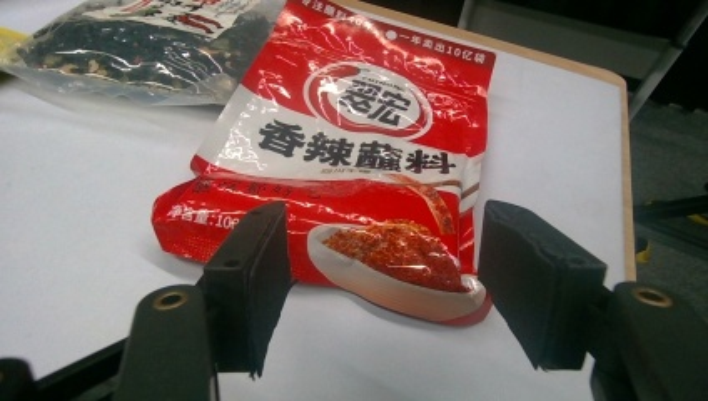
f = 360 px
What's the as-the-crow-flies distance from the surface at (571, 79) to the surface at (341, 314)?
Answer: ~32.8 centimetres
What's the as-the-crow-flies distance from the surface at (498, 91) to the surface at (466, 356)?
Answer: ~24.1 centimetres
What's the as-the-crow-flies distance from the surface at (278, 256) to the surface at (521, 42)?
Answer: ~179.4 centimetres
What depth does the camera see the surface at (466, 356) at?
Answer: Around 14.4 centimetres.
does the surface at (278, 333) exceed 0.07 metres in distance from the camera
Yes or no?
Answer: yes
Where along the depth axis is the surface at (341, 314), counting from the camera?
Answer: About 15.1 centimetres.
